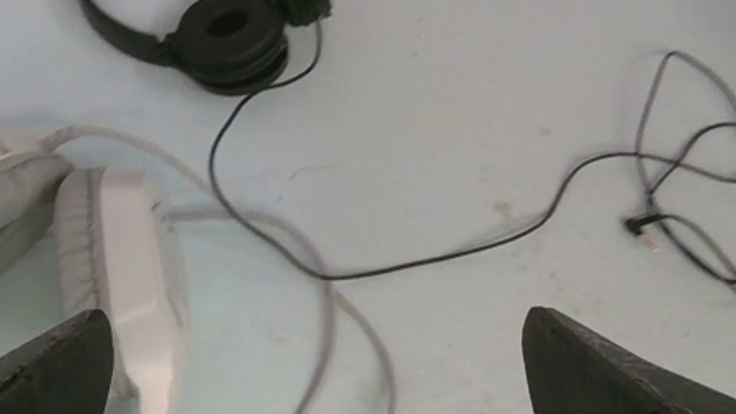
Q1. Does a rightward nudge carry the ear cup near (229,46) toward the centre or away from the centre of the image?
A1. toward the centre

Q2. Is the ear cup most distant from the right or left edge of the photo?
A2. right

